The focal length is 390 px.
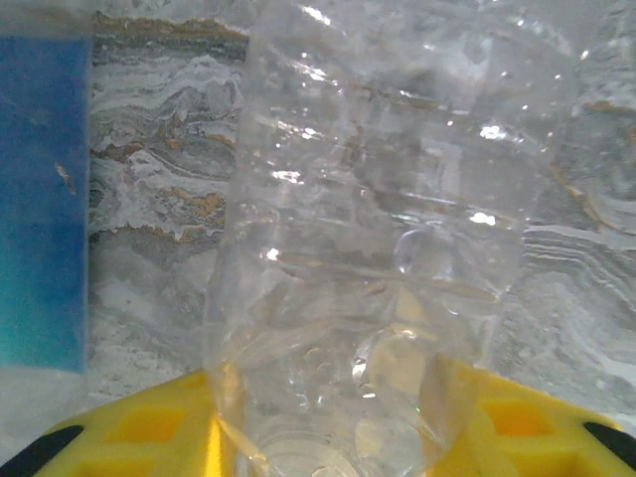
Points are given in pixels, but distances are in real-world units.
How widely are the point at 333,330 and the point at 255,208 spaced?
0.131 ft

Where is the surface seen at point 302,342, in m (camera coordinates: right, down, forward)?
(-0.006, 0.028, 0.107)

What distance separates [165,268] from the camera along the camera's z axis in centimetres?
10.9

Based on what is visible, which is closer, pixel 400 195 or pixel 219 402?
pixel 219 402

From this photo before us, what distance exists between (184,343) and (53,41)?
0.299 feet

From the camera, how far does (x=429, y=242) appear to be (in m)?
0.108

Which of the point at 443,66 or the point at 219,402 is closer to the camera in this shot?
the point at 219,402

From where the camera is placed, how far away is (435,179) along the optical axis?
10.7 centimetres

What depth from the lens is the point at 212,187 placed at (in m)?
0.108

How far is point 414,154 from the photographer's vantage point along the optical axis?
4.22 inches

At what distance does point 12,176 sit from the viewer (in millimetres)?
107

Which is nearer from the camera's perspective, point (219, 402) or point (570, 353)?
point (219, 402)

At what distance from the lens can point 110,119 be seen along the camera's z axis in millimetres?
107

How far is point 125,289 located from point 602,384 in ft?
0.461

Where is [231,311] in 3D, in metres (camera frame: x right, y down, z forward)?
(-0.026, 0.020, 0.109)

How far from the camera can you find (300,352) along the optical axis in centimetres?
10.6

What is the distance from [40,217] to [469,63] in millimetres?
127

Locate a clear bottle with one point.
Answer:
(388,248)
